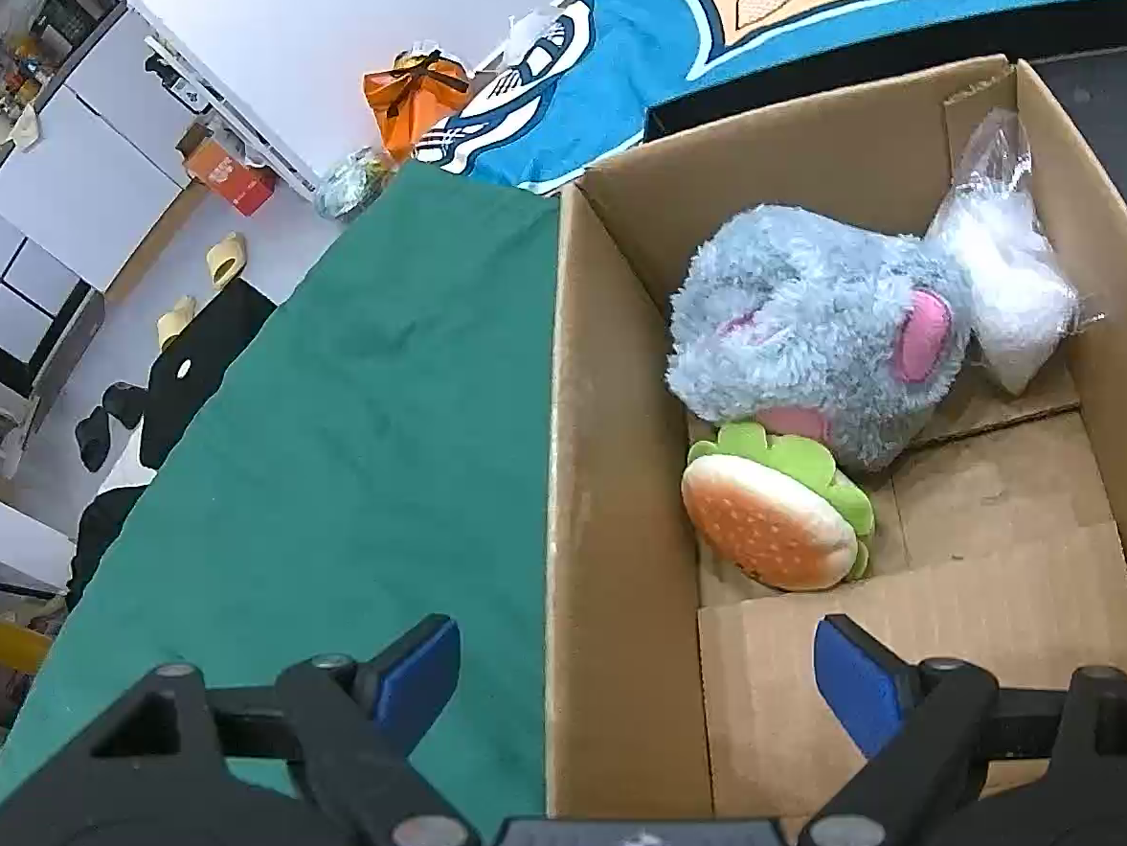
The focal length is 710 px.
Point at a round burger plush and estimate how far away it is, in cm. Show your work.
Pixel: (774, 505)
Edge pixels: (682, 479), (867, 536)
Apparent span = √((867 − 682)² + (536 − 479)²) = 194 px
Real span ≈ 6.0 cm
Depth = focal length × real span / apparent span = 710 × 6.0 / 194 = 22.0 cm
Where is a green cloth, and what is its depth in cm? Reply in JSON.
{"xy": [359, 484], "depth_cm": 37.2}
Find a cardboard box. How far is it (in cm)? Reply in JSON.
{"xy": [1061, 527], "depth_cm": 20.3}
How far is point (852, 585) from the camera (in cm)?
21.9
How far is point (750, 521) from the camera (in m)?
0.209
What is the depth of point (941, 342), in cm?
18.8
